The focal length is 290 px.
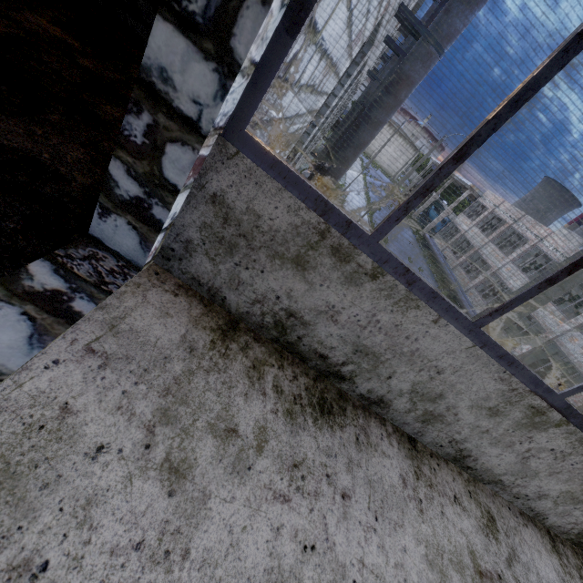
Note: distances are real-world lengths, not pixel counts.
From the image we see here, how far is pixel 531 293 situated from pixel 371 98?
10605 millimetres

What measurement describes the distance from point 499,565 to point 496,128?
94.6 inches

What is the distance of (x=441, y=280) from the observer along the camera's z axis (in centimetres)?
2994

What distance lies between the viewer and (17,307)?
3.51ft

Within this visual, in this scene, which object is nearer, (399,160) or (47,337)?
(47,337)

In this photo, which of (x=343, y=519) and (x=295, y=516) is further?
(x=343, y=519)

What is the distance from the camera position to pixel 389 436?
189cm

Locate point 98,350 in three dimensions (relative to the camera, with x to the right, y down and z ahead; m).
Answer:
(-0.76, 0.23, 1.16)

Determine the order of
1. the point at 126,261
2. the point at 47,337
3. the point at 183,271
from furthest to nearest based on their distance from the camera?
the point at 183,271, the point at 126,261, the point at 47,337

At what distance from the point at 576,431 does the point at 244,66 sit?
8.46 feet

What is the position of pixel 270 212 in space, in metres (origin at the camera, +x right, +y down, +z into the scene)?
(-0.10, -0.36, 1.35)

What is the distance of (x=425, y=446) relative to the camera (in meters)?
2.07

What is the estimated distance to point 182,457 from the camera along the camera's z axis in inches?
43.1

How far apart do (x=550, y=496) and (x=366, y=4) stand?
401cm

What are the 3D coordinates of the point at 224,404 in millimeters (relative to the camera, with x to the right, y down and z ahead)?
(-306, 519, 1334)

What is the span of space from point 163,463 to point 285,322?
2.90 ft

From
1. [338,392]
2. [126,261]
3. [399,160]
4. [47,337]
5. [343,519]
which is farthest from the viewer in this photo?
[399,160]

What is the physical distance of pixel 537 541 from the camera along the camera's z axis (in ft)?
7.10

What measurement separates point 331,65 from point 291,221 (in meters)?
2.32

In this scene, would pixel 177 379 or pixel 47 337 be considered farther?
pixel 177 379

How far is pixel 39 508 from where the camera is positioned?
0.80 metres

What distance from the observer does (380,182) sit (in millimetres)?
51594

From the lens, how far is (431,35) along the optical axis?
5.62 metres
